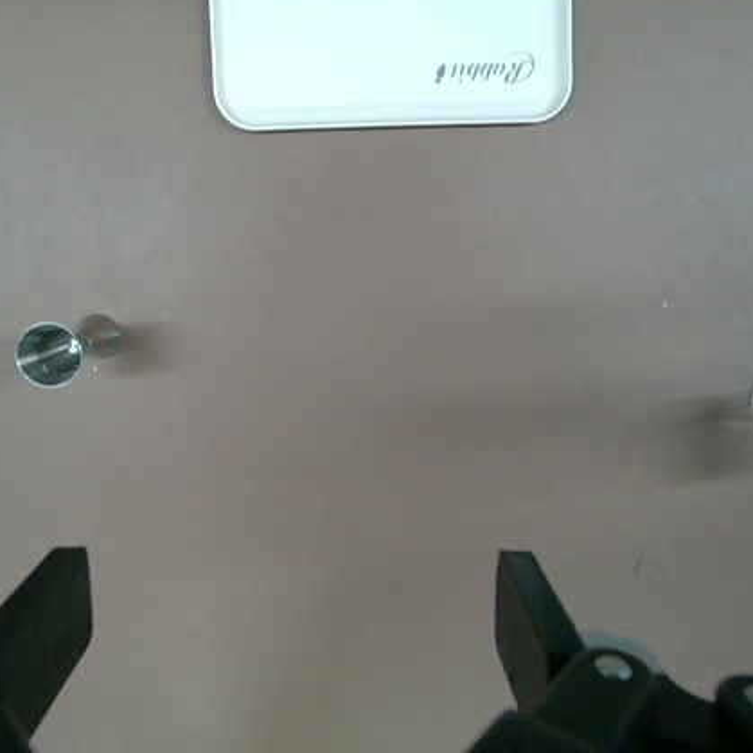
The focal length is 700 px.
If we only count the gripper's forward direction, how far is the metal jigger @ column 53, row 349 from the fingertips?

358mm

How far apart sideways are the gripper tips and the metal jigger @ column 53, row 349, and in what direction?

left: 202mm

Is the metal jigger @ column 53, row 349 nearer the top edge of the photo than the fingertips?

yes

